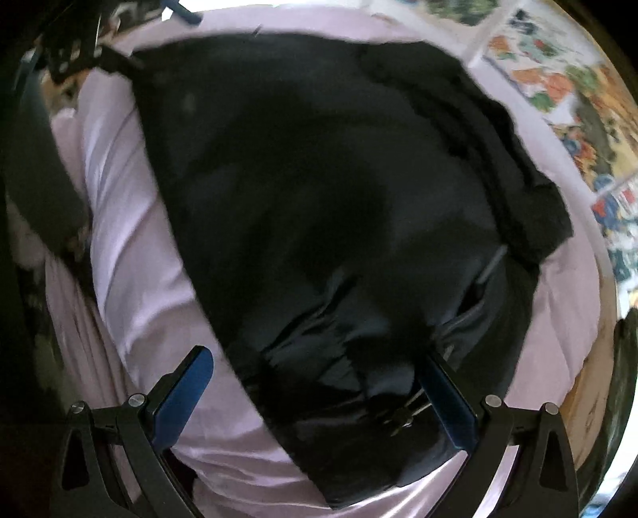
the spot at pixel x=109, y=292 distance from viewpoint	6 in.
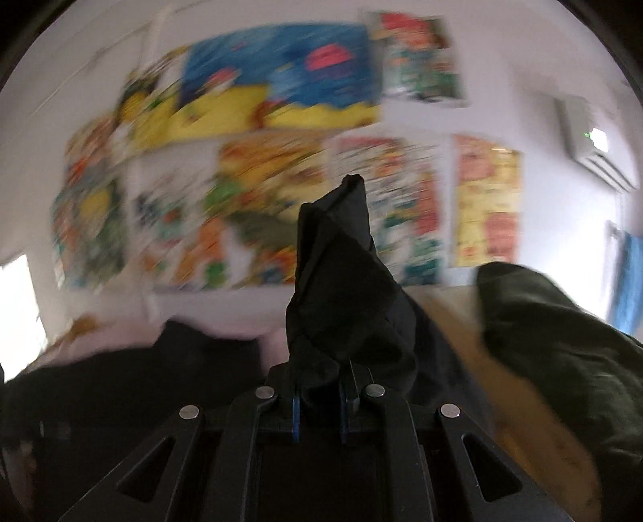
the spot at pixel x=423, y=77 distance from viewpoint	18 in.
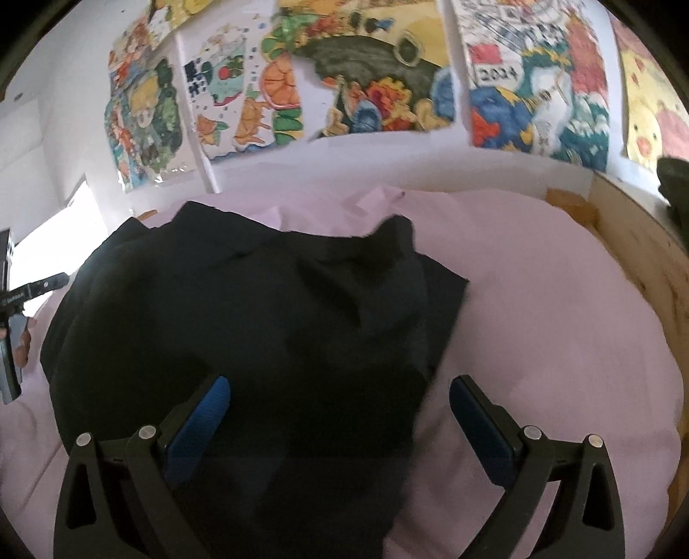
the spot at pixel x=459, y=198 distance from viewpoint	12 in.
